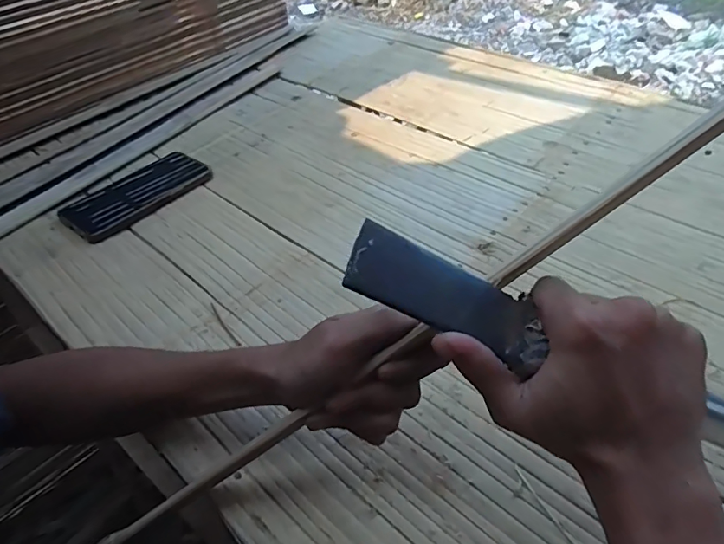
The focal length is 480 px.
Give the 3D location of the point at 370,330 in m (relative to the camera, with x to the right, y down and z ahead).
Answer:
(0.004, 0.032, 0.260)

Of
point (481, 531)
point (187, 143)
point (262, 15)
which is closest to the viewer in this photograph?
point (481, 531)

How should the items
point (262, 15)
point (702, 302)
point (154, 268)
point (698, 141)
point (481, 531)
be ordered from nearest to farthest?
point (698, 141) < point (481, 531) < point (702, 302) < point (154, 268) < point (262, 15)

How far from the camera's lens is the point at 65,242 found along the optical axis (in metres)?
0.517

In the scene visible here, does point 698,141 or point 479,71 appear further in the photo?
point 479,71

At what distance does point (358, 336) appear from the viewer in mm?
260

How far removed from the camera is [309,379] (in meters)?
0.269

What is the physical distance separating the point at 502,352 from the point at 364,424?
0.092 metres

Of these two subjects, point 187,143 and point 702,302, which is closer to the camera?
point 702,302

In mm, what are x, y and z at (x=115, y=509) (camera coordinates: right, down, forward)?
(-545, 526, 1070)

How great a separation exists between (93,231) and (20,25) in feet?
1.255

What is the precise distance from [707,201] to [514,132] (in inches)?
9.54

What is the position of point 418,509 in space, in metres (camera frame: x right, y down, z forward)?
(0.037, 0.155, 0.316)

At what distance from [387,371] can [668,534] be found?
14.3cm

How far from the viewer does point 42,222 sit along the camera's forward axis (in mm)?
552

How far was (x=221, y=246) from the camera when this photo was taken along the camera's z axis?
524 millimetres

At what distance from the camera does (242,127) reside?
692mm

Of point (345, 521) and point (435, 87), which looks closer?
point (345, 521)

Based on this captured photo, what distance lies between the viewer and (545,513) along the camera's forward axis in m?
0.310

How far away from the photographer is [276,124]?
2.298 feet

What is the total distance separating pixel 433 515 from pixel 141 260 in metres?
0.379

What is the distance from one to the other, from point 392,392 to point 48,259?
16.52 inches

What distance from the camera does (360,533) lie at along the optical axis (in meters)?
0.304
